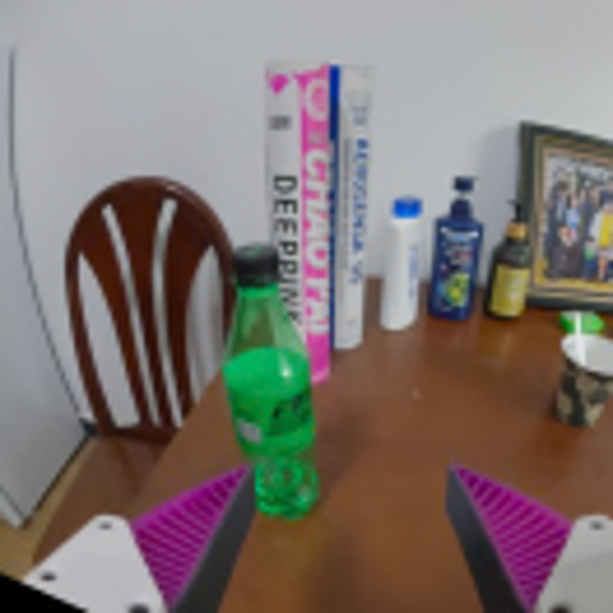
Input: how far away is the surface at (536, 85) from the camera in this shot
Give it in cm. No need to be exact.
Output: 60 cm.
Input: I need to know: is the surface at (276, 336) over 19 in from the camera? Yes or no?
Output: No.
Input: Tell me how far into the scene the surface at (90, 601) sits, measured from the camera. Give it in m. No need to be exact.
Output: 0.06 m.
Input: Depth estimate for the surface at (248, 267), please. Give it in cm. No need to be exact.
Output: 25 cm.
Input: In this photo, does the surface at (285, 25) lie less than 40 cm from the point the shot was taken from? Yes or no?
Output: No.
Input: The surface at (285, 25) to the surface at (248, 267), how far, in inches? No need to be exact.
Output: 26 in.
